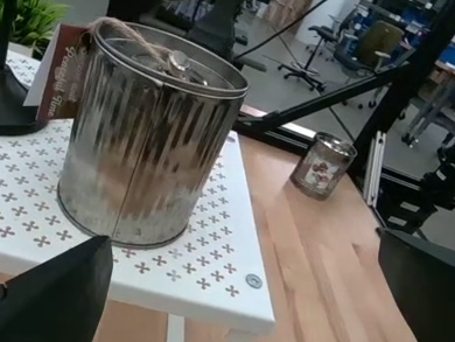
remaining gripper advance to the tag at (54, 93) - 9 cm
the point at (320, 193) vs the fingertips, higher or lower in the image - Higher
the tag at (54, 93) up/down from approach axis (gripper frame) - Up: 3 cm
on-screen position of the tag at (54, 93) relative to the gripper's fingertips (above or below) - Above
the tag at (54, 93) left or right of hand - Left
